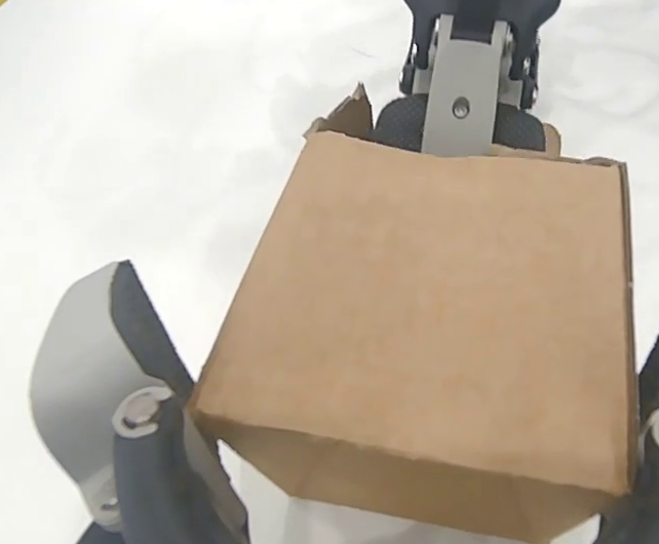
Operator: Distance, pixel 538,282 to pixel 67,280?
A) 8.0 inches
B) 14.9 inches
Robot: A)
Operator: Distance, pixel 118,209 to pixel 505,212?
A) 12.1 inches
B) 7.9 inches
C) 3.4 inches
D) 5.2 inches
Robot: B)
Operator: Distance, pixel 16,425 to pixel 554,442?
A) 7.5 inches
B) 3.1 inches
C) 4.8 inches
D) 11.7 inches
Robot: A)
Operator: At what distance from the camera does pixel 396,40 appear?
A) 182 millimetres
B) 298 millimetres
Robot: B)
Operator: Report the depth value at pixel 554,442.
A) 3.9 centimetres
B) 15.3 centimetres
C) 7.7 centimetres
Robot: C)
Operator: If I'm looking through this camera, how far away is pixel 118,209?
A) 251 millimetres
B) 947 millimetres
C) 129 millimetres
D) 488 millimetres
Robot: A)
